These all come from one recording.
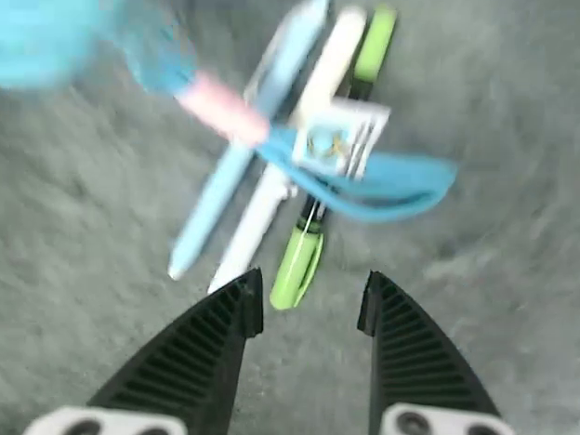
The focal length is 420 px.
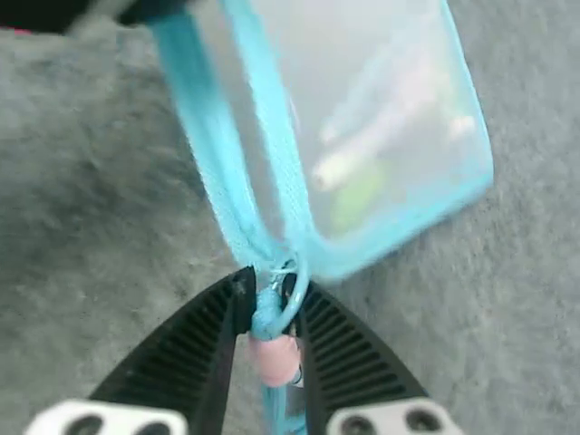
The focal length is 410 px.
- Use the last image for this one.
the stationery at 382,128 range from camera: 10.3 inches
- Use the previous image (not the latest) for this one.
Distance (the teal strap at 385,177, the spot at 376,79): 1.7 inches
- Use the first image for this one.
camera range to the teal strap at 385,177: 6.9 inches
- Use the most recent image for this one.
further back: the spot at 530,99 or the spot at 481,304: the spot at 530,99
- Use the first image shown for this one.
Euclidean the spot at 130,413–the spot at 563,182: 7.9 inches
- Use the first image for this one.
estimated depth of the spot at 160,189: 7.5 inches
